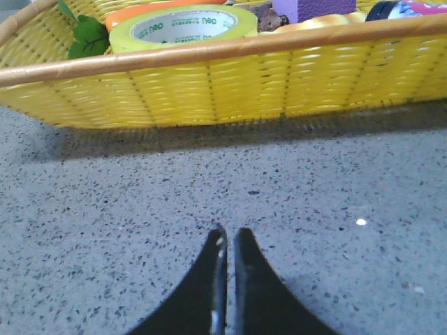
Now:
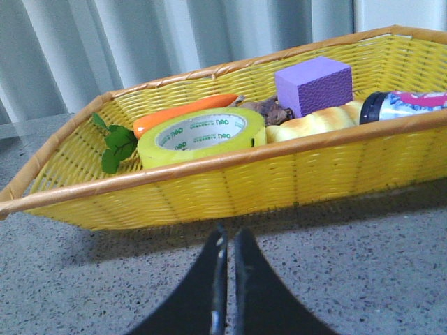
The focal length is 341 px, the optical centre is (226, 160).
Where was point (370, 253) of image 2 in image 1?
[356, 168]
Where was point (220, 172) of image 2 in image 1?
[204, 67]
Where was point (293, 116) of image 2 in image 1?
[289, 24]
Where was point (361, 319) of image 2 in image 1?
[340, 228]
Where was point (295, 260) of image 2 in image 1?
[276, 170]
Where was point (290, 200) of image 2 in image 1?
[278, 111]
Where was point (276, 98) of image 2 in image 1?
[270, 4]
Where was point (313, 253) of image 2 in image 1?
[296, 165]
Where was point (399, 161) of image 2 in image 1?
[402, 73]
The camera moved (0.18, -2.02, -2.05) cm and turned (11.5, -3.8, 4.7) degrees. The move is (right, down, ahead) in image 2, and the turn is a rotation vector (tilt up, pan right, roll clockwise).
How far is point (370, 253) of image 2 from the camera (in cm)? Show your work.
Match in image 1: (356, 168)
Lens distortion: small
Corrected for the turn = (356, 168) rotated by (-11.5, 3.8, -4.7) degrees = (389, 227)
Disparity in y = 227 - 253 = -26 px
Pixels from centre = 227 - 160 = 67 px
Depth = (focal length * move down - pixels from centre * move ahead) / disparity = (341 * (-2.02) - 67 * (-2.05)) / (-26) = (-688.82 - (-137.35)) / (-26) = -551.47 / (-26) = 21.2 cm
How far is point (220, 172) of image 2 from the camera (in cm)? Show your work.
Match in image 1: (204, 67)
Lens distortion: small
Corrected for the turn = (204, 67) rotated by (-11.5, 3.8, -4.7) degrees = (223, 139)
Disparity in y = 139 - 172 = -33 px
Pixels from centre = 139 - 160 = -21 px
Depth = (focal length * move down - pixels from centre * move ahead) / disparity = (341 * (-2.02) - (-21) * (-2.05)) / (-33) = (-688.82 - 43.05) / (-33) = -731.87 / (-33) = 22.2 cm
